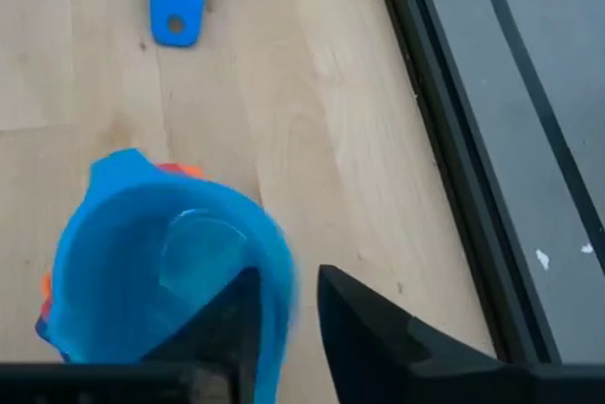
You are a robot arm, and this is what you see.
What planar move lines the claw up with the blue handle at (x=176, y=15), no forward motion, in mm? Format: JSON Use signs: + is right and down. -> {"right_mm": -53, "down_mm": -82}
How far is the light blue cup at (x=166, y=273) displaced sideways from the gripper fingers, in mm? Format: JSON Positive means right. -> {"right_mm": -43}
